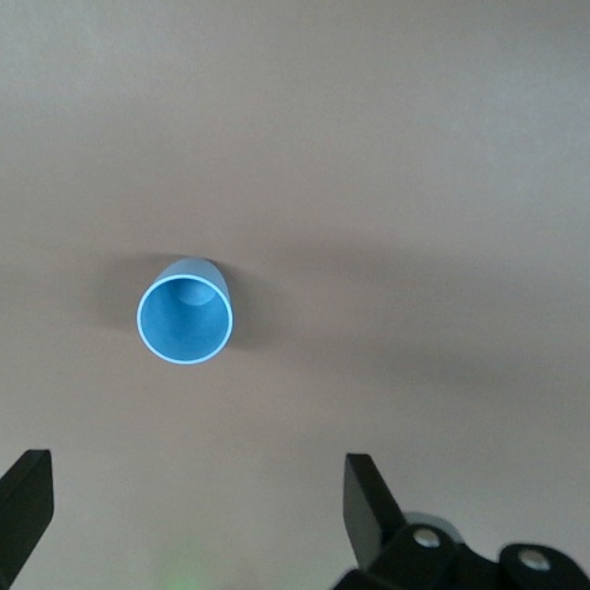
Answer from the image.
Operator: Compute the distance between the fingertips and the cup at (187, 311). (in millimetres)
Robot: Approximately 343 mm
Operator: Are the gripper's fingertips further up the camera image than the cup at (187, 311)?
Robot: No
